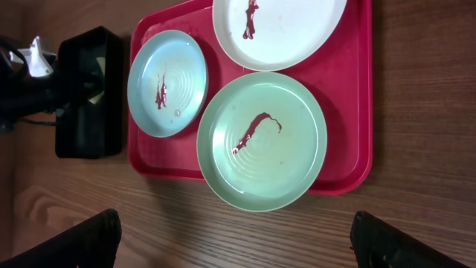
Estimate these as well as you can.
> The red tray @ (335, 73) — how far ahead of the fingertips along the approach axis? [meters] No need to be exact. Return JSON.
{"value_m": 0.23}
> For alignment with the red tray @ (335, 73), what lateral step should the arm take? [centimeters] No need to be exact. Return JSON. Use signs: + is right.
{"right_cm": 12}
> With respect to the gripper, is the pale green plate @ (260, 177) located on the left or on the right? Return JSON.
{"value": "right"}
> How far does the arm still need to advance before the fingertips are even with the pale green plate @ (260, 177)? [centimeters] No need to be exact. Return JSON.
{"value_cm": 20}
